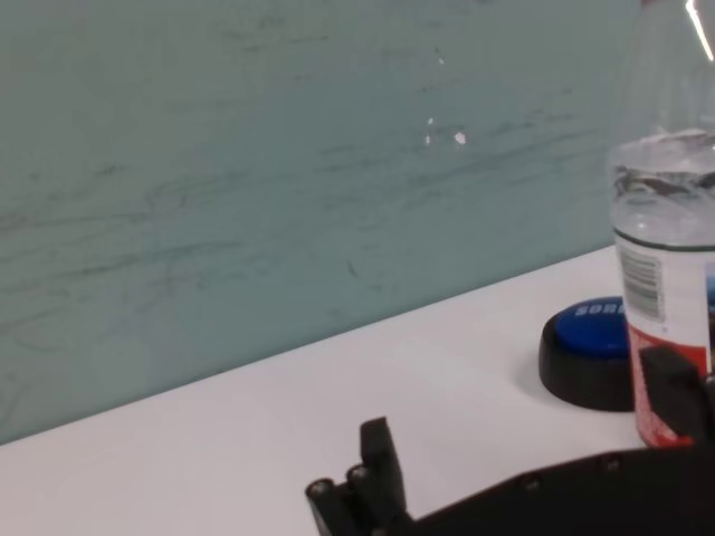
[INFO] depth to the button (meters): 0.36
